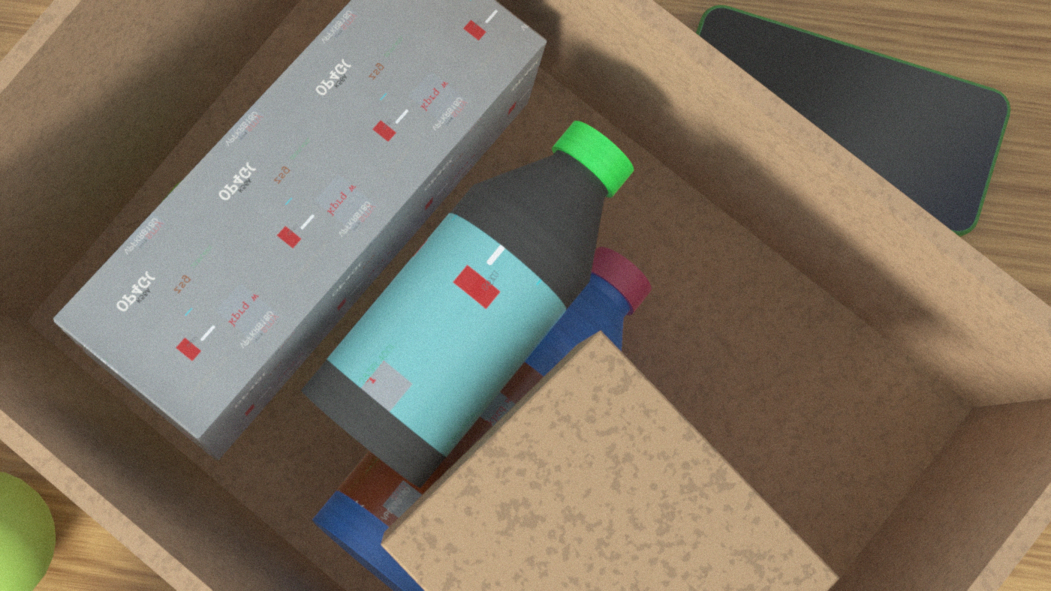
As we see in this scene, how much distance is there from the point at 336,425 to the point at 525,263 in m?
0.178

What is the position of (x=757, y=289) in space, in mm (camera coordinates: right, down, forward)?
(107, -3, 638)

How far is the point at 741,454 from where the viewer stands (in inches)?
24.80

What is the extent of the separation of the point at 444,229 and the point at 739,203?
160 mm

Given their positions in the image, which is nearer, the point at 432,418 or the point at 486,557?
the point at 486,557

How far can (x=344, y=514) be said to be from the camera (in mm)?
536

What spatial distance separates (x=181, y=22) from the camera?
0.568m

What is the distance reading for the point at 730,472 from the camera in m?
0.471

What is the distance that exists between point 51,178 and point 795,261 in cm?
32.5

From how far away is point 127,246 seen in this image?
50.2 cm

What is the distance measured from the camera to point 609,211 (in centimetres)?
64.4

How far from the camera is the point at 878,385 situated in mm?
632

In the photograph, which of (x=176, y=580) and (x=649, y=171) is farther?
(x=649, y=171)

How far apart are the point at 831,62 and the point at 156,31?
0.305 meters

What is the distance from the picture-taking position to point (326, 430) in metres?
0.636

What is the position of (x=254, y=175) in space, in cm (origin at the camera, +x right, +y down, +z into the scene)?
(-10.1, -4.5, 51.4)

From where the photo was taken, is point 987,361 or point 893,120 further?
point 893,120
